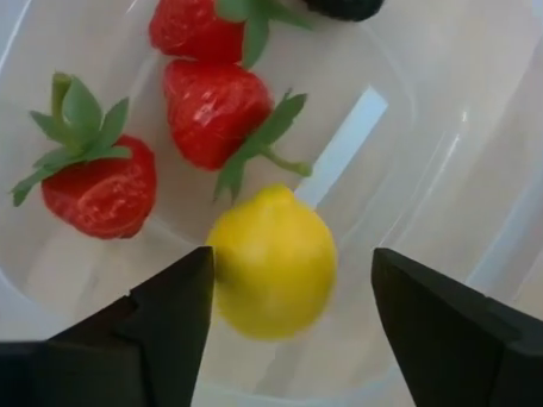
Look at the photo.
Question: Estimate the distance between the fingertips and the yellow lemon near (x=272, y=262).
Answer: 0.3 inches

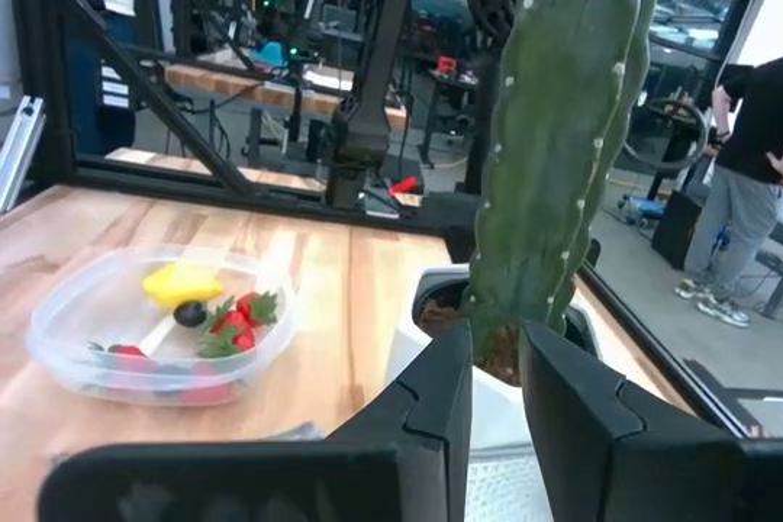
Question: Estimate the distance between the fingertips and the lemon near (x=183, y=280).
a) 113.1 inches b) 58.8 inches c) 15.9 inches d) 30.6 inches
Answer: c)

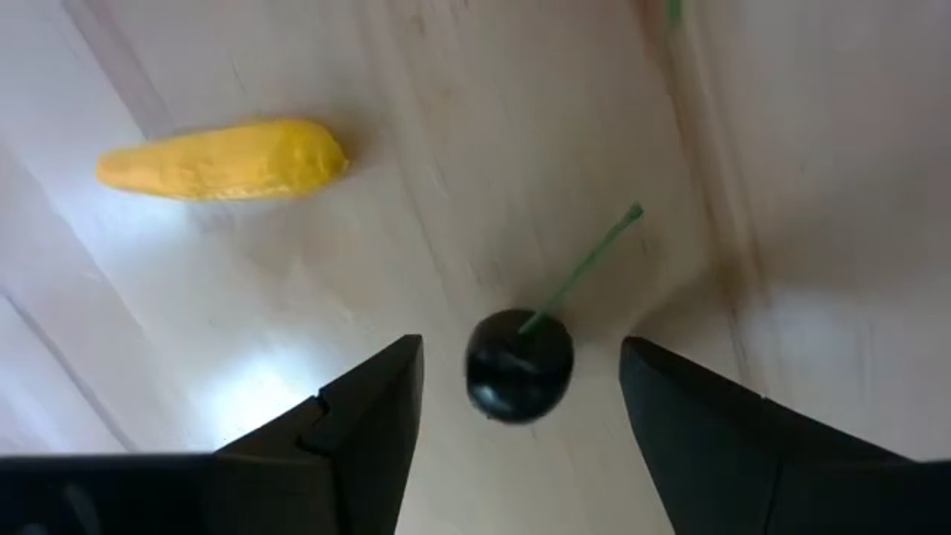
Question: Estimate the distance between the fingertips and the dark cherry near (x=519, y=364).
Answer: 0.3 inches

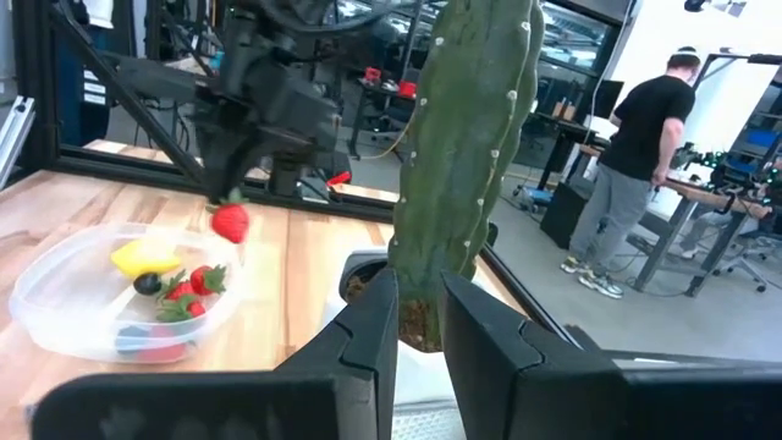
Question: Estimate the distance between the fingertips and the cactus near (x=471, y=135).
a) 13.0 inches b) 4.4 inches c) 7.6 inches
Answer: b)

